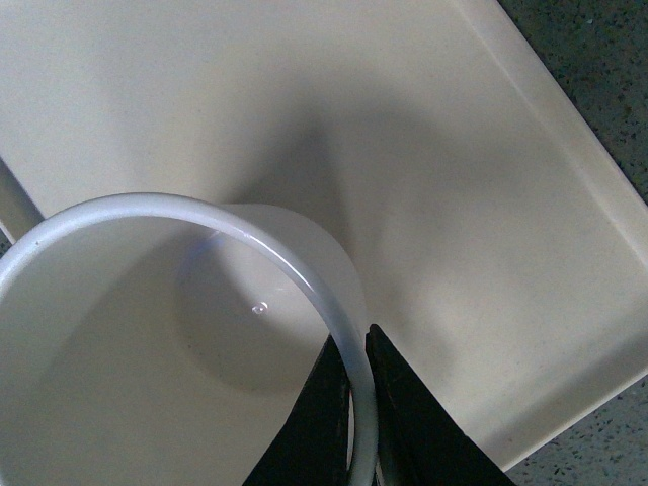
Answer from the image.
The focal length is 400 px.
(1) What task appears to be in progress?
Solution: The gripper appears to be picking up or placing a white container over a pale tray.
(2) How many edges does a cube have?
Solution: A cube has twelve edges.
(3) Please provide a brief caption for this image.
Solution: Gripper at the rim of a white container
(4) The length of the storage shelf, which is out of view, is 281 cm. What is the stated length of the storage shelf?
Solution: 281 cm
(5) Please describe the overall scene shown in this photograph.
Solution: A white, round-rimmed container is seen from above, with dark gripper fingers at its rim near the bottom of the image. Beneath it lies a pale, shallow tray with raised edges, resting on a dark speckled surface. Soft shadows fall across the tray.
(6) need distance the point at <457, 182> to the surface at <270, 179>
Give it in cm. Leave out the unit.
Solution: 7.6
